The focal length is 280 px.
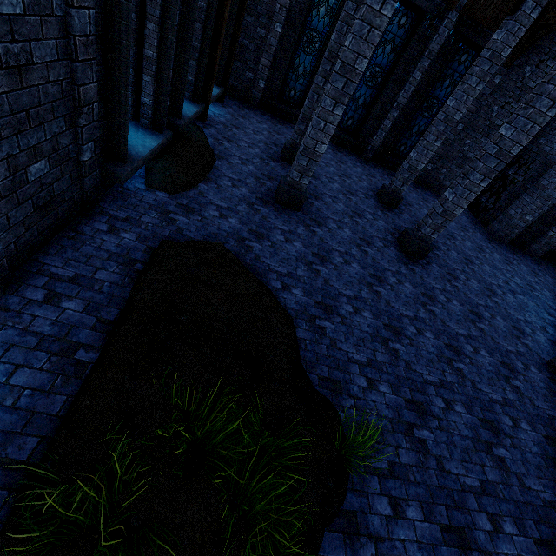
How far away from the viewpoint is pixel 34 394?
8.73 feet

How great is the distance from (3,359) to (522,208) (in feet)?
54.7

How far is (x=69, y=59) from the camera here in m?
3.13

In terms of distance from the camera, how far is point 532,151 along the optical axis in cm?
1277

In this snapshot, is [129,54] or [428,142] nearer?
[129,54]

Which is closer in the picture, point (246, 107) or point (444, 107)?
point (444, 107)

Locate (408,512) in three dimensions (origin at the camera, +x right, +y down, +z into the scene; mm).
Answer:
(1519, 2721, 3230)

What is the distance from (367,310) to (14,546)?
5287mm

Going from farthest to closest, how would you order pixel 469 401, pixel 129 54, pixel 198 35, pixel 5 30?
pixel 198 35, pixel 469 401, pixel 129 54, pixel 5 30

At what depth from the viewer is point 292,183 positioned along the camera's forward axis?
6887 millimetres

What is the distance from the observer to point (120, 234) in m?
4.45

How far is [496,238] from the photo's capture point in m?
12.9

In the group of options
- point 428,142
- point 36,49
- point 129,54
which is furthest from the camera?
point 428,142

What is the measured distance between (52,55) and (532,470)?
840 cm

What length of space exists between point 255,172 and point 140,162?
3602 mm

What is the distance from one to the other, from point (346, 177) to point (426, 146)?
2844 mm

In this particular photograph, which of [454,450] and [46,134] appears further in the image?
[454,450]

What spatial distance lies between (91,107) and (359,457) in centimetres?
569

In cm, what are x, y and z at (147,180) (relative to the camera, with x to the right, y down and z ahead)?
(-267, -200, 569)

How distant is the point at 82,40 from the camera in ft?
10.3

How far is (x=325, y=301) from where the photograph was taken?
17.2 feet

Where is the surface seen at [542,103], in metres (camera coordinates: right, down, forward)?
(5.30, -3.49, 5.57)

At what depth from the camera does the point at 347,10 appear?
697 cm
